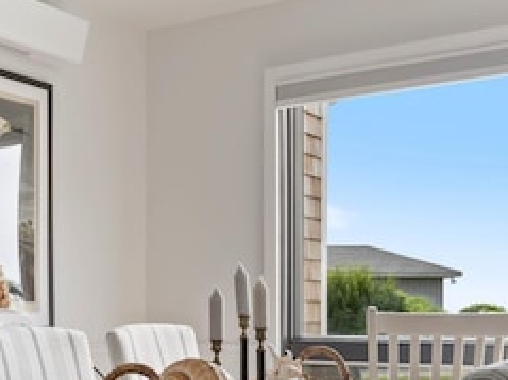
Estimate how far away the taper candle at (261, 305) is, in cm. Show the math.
Opposite edges: (260, 276), (262, 329)
Real span: about 11.1 cm
Span in pixels = sqrt((262 - 260)^2 + (329 - 276)^2) = 53 px
Focal length: about 880 px
Distance = focal length * real span / span in pixels = 880 * 11.1 / 53 = 184.3 cm
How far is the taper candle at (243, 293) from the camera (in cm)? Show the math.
Opposite edges: (242, 264), (242, 317)
Real span: about 10.6 cm
Span in pixels = 317 - 264 = 53 px
Distance = focal length * real span / span in pixels = 880 * 10.6 / 53 = 176.0 cm
